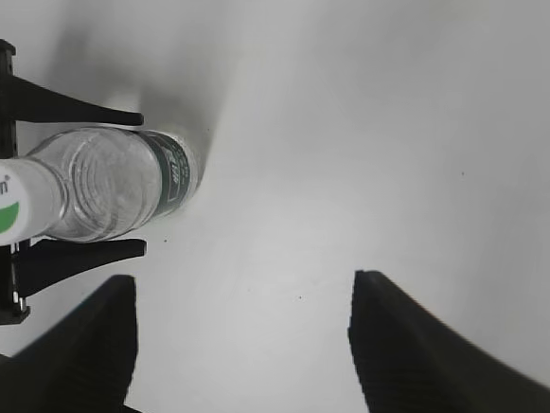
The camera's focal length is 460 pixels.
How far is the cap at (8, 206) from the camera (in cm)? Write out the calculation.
True span: about 3.0 cm
Edge pixels: (5, 160), (12, 243)
Apparent span = sqrt((12 - 5)^2 + (243 - 160)^2) = 83 px
Depth = focal length * true span / apparent span = 460 * 3.0 / 83 = 16.6 cm
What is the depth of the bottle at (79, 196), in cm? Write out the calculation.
True span: about 5.3 cm
Edge pixels: (69, 130), (87, 242)
Apparent span = sqrt((87 - 69)^2 + (242 - 130)^2) = 113 px
Depth = focal length * true span / apparent span = 460 * 5.3 / 113 = 21.6 cm
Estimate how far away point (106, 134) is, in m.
0.233
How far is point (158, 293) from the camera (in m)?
0.359
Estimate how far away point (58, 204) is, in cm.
18.8
